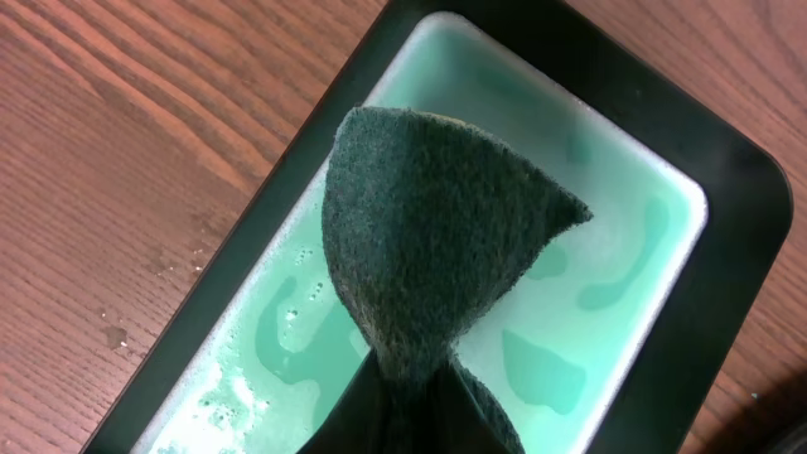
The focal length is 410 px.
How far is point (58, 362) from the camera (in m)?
0.165
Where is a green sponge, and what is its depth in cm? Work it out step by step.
Pixel: (447, 212)
Opposite edges: (340, 299), (494, 138)
Size in pixels = √((494 − 340)² + (299 − 138)²) = 223 px
Physical size ≈ 4.8 cm
Distance = focal length × physical size / size in pixels = 410 × 4.8 / 223 = 8.8 cm
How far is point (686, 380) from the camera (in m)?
0.169
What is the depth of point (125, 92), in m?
0.173
